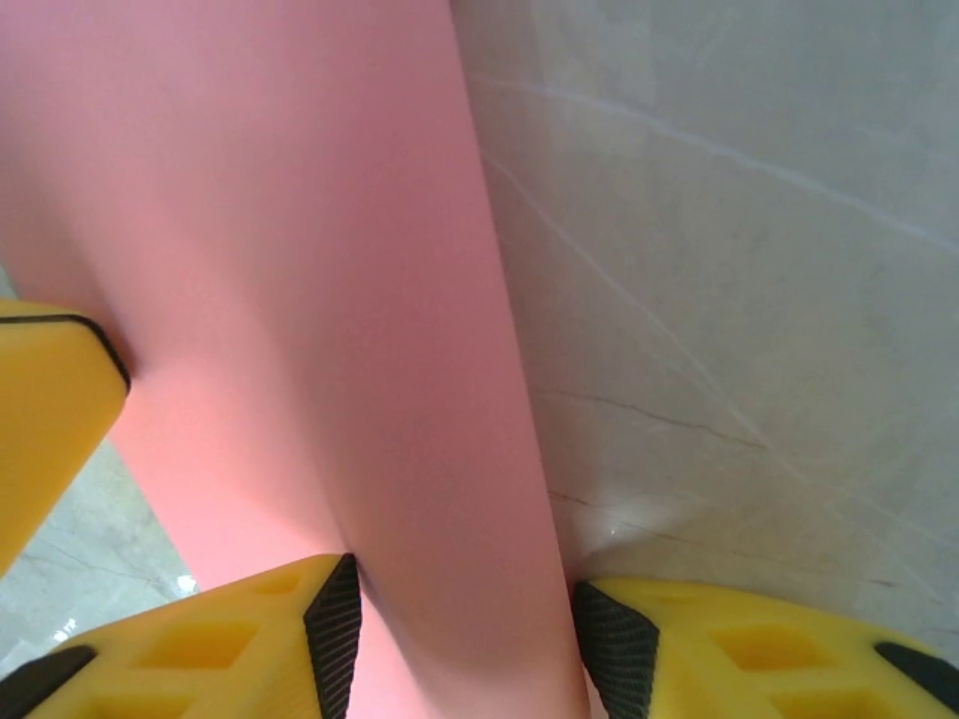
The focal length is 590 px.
[INFO] Image up/down needed from the gripper's centerline for the pink sheet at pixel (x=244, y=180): up
[INFO] the pink sheet left-right offset from the gripper axis: left: 2.5 centimeters
